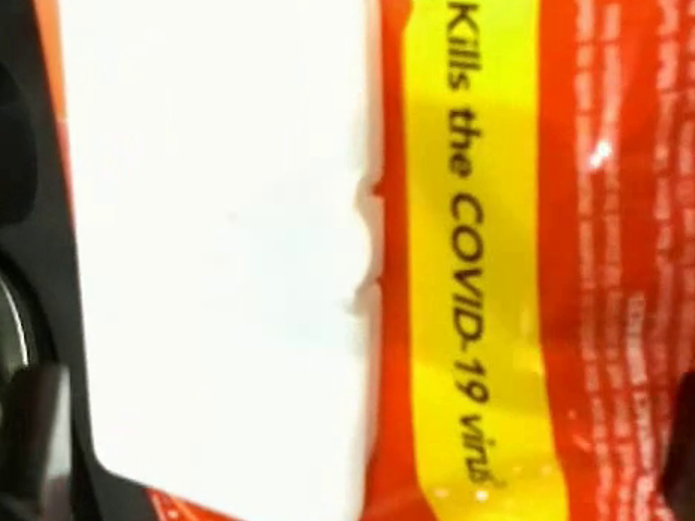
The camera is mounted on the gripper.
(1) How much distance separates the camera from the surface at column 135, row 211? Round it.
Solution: 20 centimeters
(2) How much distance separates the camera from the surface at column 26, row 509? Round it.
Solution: 12 centimeters
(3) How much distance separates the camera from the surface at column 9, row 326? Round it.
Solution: 37 centimeters
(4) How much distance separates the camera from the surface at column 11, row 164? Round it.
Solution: 34 centimeters
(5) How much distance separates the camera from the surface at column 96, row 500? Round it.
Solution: 38 centimeters
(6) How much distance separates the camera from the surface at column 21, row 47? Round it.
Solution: 34 centimeters
